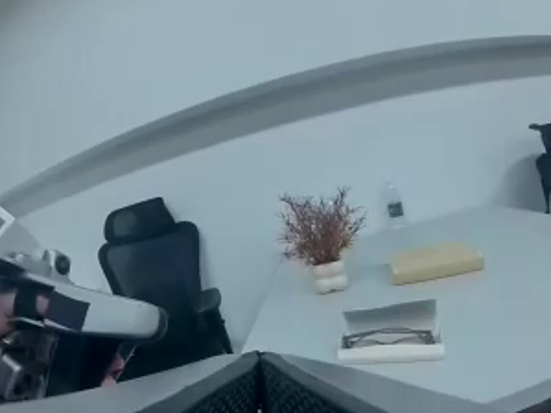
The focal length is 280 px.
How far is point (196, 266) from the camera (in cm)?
131.5
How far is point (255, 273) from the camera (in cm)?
135.8
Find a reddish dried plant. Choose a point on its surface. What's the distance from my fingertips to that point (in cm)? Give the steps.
Where the fingertips would meet: at (246, 348), depth ≈ 10.7 cm
Reddish dried plant: at (319, 227), depth ≈ 68.7 cm
Forward = object depth − fingertip depth = 68.7 − 10.7 = 58.0 cm
Right of the fingertips ≈ 14.7 cm
Down from the fingertips ≈ -2.8 cm
Total distance = √(forward² + right² + down²) = √(58.0² + 14.7² + (-2.8)²) = 59.9 cm
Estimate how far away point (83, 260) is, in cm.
153.2
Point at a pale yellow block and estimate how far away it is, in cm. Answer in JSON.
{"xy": [450, 257], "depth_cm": 60.6}
